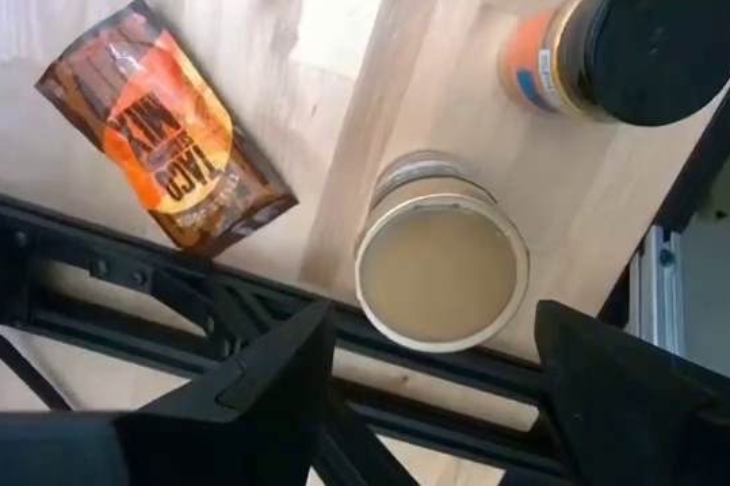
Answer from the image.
### Is the orange-red packet within the 10 in mark from the gripper's fingertips when measured in a straight line?
Yes

### Is the black lid outside the sphere of radius 8 in centered on the gripper fingertips?
No

